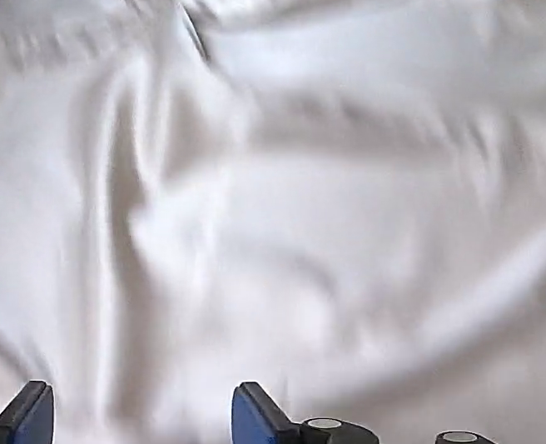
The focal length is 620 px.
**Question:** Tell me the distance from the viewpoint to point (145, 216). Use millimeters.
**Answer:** 266

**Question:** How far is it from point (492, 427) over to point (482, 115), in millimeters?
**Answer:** 157

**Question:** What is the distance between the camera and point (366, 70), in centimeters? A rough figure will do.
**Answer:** 32

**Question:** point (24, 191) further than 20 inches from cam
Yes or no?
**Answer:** no

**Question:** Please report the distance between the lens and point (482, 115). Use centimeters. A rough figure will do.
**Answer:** 31

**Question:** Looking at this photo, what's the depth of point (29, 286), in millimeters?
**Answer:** 245

